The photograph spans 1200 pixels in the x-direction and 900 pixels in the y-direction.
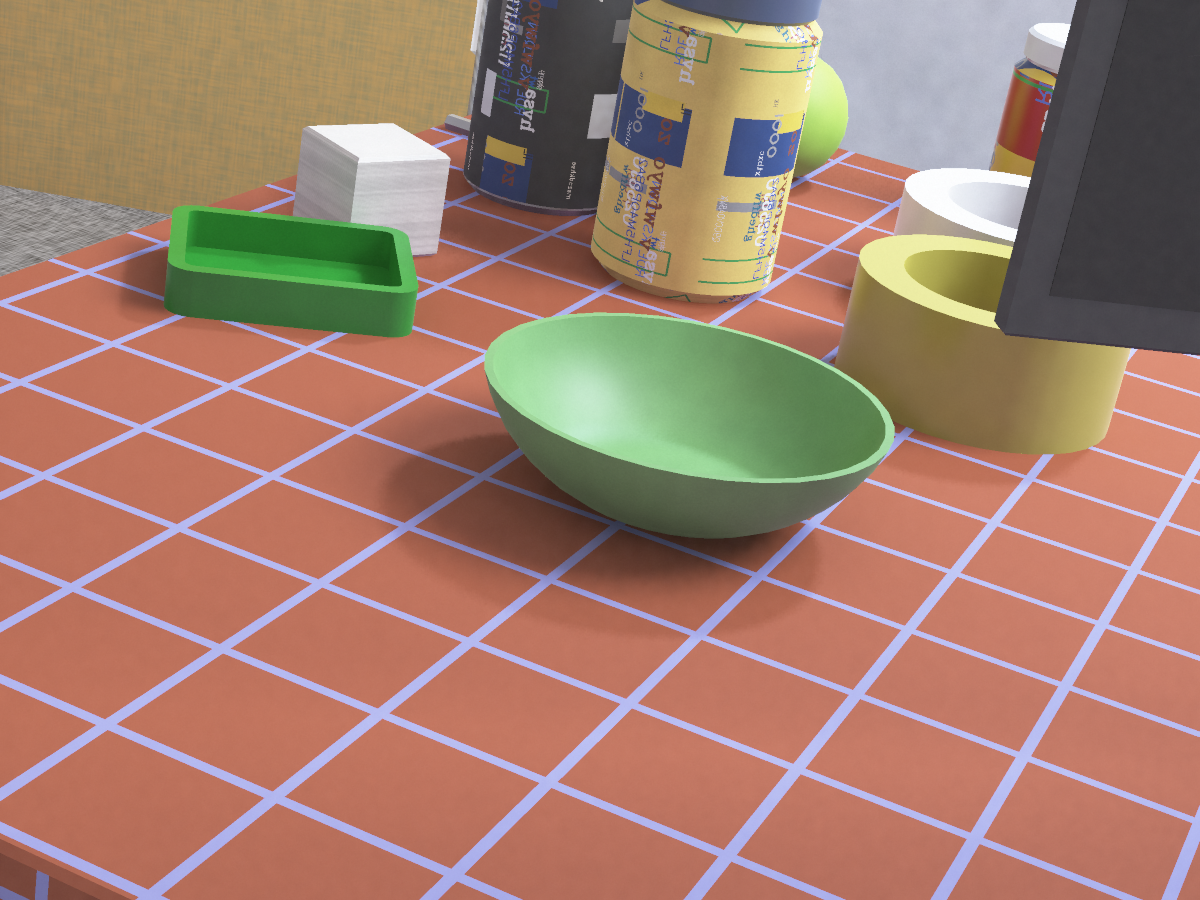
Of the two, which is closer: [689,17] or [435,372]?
[435,372]

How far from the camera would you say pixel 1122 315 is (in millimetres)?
530

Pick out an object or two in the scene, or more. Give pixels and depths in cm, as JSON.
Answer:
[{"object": "tray", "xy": [290, 256], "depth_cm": 86.0}]

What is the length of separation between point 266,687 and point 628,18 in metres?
0.476

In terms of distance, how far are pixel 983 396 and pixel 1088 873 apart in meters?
0.282

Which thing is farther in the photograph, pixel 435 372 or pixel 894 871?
pixel 435 372

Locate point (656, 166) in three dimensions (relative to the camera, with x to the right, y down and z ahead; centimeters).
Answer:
(2.3, -11.7, 87.7)

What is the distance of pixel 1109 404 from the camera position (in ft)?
2.700

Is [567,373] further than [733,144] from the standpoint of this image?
No

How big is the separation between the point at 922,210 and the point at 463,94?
2.645m

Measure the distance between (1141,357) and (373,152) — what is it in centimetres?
34.8

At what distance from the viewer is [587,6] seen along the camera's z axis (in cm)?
93.7

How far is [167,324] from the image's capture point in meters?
0.781

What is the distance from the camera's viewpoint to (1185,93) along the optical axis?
0.507 m

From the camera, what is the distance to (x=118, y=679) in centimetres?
55.3

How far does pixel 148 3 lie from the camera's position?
346.2 cm

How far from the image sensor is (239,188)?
3.579m

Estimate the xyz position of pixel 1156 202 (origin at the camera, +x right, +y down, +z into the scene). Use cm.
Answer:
(13.6, -6.0, 51.8)
